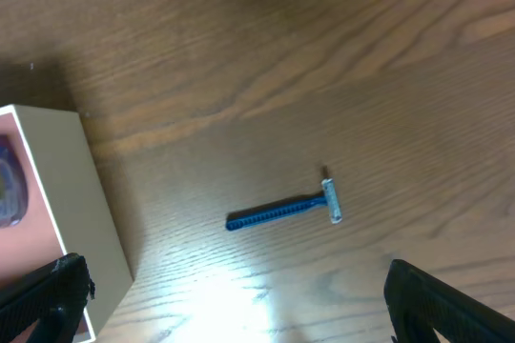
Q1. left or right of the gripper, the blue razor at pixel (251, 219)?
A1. right

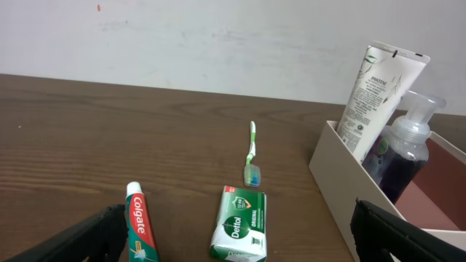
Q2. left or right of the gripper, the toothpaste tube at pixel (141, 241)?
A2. left

